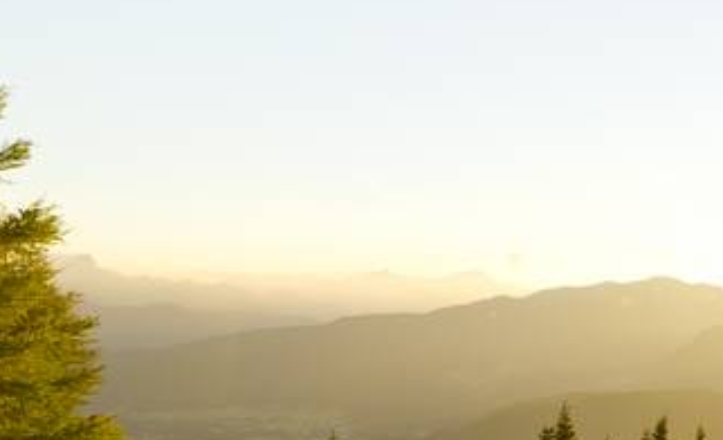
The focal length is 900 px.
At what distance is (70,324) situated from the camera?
2262 centimetres

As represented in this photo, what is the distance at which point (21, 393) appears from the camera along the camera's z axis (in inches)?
736

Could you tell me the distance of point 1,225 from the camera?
1912 cm

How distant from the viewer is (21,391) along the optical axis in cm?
1873
